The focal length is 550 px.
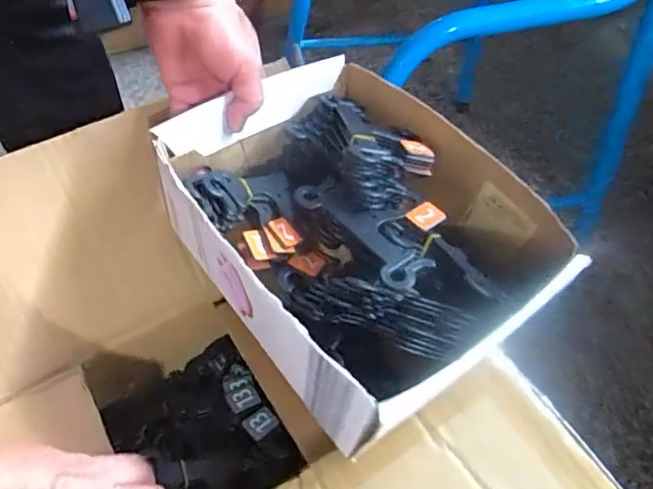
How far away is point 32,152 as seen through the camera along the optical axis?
393 mm

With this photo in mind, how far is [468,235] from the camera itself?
0.413 m

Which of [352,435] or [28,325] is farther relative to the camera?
[28,325]

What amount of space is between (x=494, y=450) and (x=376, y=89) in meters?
0.272

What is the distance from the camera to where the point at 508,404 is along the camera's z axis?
1.228 ft

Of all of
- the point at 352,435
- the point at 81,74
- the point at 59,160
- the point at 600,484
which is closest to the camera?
the point at 352,435

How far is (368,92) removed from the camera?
1.430ft

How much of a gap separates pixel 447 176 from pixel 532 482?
0.699 feet

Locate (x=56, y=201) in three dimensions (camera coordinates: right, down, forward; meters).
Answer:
(-0.197, -0.032, 0.397)

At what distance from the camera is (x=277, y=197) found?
39.5 cm

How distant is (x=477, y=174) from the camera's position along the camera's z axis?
0.393 meters

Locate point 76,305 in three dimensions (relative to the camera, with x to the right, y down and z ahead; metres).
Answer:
(-0.180, 0.044, 0.394)

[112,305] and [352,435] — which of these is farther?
[112,305]

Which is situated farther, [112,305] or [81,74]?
[81,74]

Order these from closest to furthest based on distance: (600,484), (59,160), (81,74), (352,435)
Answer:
1. (352,435)
2. (600,484)
3. (59,160)
4. (81,74)

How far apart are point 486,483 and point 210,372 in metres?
0.231

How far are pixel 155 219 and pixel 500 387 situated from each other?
0.278 m

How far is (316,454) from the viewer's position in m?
0.366

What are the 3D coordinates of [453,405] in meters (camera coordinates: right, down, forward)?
(0.085, 0.108, 0.373)

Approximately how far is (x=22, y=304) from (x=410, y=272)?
0.882 feet

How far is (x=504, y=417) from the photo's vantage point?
36.9 centimetres

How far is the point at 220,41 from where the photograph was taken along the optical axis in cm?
35.1

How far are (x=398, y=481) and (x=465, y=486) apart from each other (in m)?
0.042
